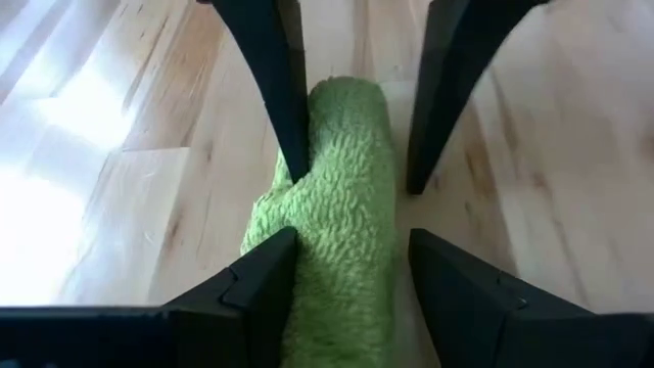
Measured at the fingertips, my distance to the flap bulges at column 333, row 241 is 1.6 centimeters.
